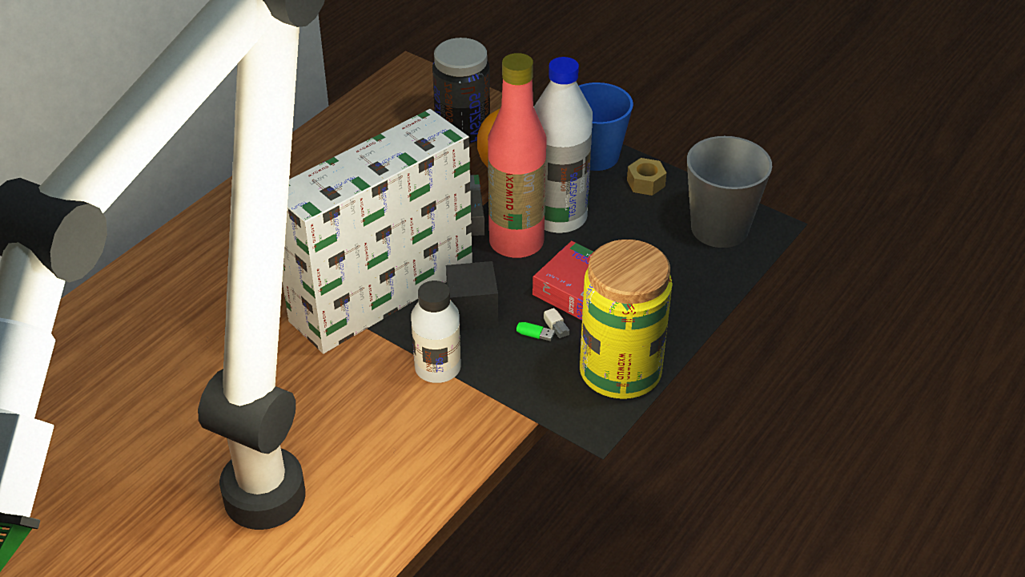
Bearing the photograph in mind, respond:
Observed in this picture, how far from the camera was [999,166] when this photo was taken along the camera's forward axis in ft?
8.908

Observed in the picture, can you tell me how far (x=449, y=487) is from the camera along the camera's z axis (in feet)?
4.032

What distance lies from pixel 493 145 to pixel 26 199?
56.1 cm

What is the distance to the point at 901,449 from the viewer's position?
2.186 metres

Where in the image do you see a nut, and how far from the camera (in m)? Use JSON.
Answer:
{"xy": [646, 176], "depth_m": 1.519}

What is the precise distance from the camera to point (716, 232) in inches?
56.89

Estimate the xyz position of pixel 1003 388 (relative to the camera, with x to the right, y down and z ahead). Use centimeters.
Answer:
(83.2, 16.9, 228.3)

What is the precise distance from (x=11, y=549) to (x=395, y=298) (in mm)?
593

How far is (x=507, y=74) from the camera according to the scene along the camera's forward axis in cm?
131.0

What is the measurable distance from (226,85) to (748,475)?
1019 millimetres

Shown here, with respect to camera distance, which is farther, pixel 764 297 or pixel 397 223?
pixel 764 297

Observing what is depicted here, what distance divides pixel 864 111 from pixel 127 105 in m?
2.188

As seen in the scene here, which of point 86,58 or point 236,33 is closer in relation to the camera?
point 236,33

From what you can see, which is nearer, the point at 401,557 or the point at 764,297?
the point at 401,557

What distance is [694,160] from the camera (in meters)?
1.447

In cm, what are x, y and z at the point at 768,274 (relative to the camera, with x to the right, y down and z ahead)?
(47.1, -2.6, 248.4)

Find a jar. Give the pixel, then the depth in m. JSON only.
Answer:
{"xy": [462, 84], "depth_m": 1.529}

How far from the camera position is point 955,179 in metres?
2.684

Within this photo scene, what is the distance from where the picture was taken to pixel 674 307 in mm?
1397
